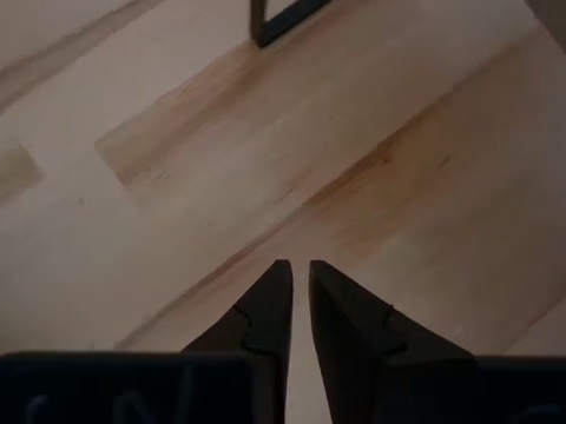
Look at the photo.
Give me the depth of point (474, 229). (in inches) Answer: 8.9 in
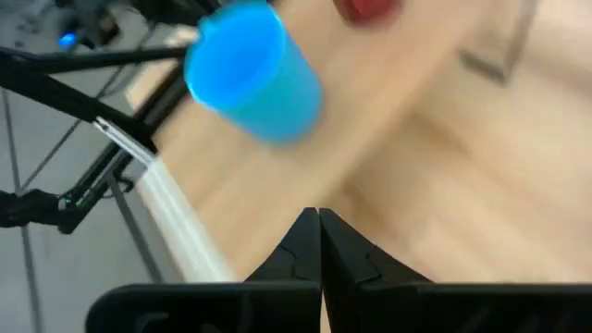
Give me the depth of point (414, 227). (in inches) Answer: 13.8 in
